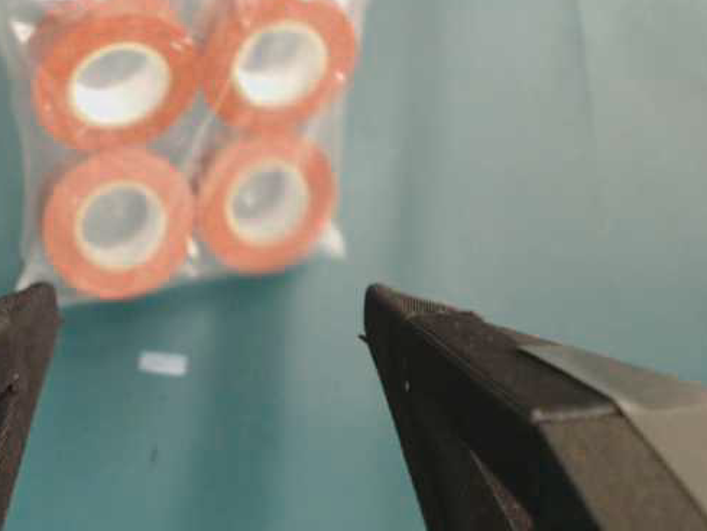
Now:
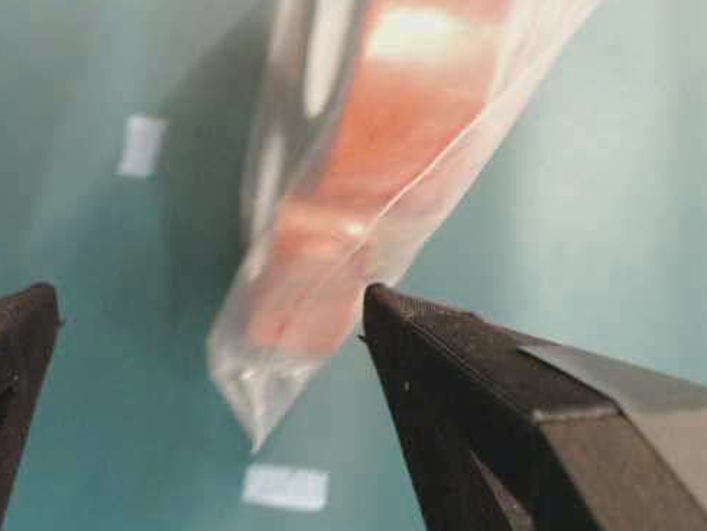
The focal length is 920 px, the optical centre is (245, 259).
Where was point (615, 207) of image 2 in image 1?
[364, 225]
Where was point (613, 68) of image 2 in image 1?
[371, 150]
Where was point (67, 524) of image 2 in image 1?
[65, 377]
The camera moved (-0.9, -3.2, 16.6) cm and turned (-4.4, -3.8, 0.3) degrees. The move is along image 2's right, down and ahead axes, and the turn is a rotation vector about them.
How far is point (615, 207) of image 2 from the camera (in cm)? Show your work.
In image 1: (364, 225)
Lens distortion: small
Without the rotation = (364, 225) rotated by (4.4, 3.8, -0.3) degrees = (427, 152)
Parallax in x = 427 - 615 = -188 px
Pixels from centre = 427 - 245 = 182 px
Depth = (focal length * move right - pixels from centre * move ahead) / parallax = (920 * (-0.9) - 182 * 16.6) / (-188) = (-828 - 3021.2) / (-188) = -3849.2 / (-188) = 20.5 cm
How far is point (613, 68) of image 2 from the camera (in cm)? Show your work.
In image 1: (371, 150)
Lens distortion: small
Without the rotation = (371, 150) rotated by (4.4, 3.8, -0.3) degrees = (435, 75)
Parallax in x = 435 - 613 = -178 px
Pixels from centre = 435 - 245 = 190 px
Depth = (focal length * move right - pixels from centre * move ahead) / parallax = (920 * (-0.9) - 190 * 16.6) / (-178) = (-828 - 3154) / (-178) = -3982 / (-178) = 22.4 cm
